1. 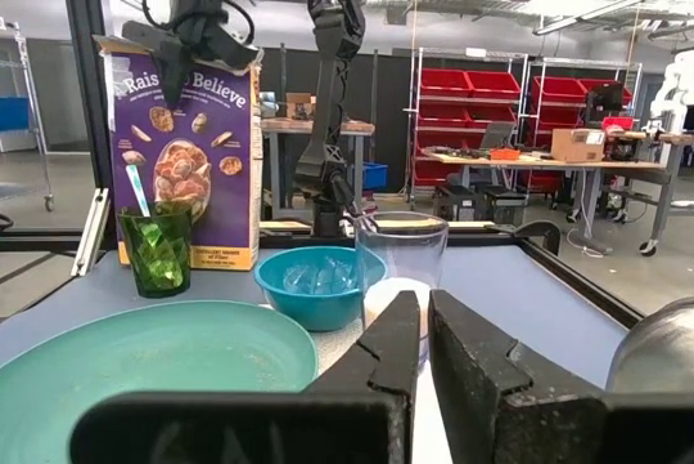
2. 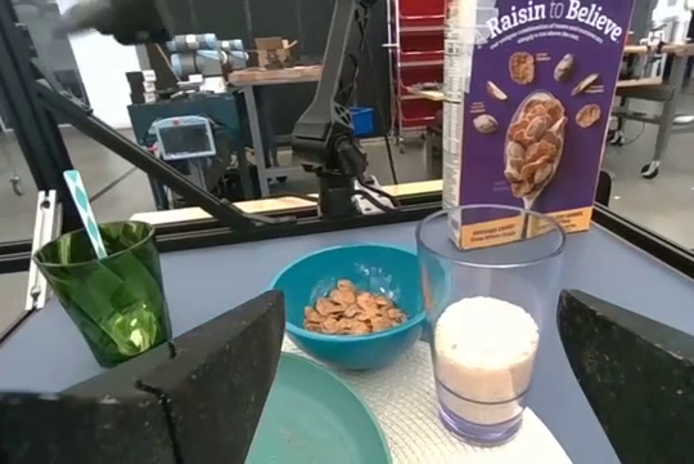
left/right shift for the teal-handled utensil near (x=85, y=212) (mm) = left 267
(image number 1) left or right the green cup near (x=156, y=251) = left
